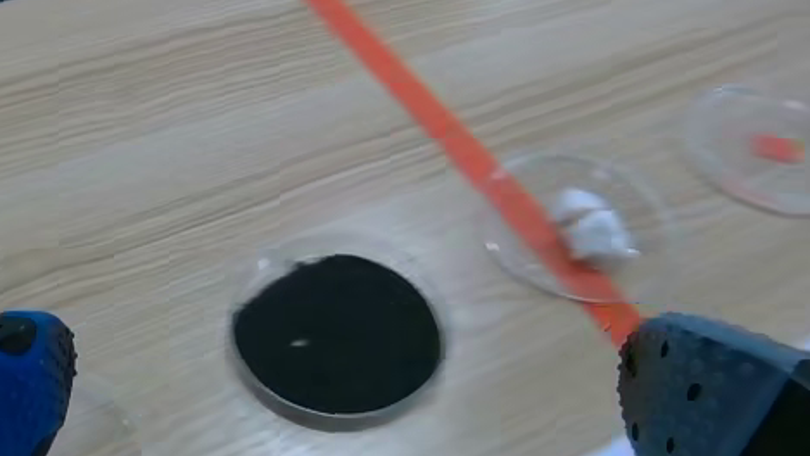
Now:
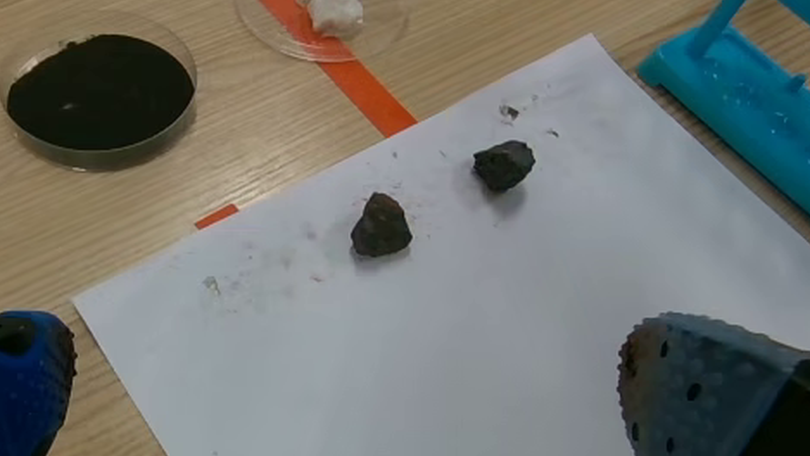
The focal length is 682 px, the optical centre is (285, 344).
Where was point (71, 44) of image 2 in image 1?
[302, 264]
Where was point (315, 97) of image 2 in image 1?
[580, 347]
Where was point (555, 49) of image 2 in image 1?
out of view
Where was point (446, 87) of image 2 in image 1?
hidden
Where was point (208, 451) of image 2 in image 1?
out of view
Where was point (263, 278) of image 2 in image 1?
out of view
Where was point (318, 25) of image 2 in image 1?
[579, 256]
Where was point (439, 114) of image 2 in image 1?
hidden
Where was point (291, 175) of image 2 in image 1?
[561, 452]
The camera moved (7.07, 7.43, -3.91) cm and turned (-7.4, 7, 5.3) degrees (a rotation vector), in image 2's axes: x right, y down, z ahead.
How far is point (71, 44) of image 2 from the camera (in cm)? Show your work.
Same point in image 1: (302, 264)
Lens distortion: small
Without the rotation = (302, 264) rotated by (7.4, -7, -5.3) degrees = (206, 175)
Parallax in x = 206 - 71 = 135 px
Pixels from centre = 206 - 285 = -79 px
Depth = (focal length · move right - pixels from centre · move ahead) / parallax = (682 · 7.07 - (-79) · (-3.91)) / 135 = (4821.74 - 308.89) / 135 = 4512.85 / 135 = 33.4 cm
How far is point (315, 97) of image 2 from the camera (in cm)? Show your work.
Same point in image 1: (580, 347)
Lens distortion: small
Without the rotation = (580, 347) rotated by (7.4, -7, -5.3) degrees = (483, 238)
Parallax in x = 483 - 315 = 168 px
Pixels from centre = 483 - 285 = 198 px
Depth = (focal length · move right - pixels from centre · move ahead) / parallax = (682 · 7.07 - 198 · (-3.91)) / 168 = (4821.74 - (-774.18)) / 168 = 5595.92 / 168 = 33.3 cm
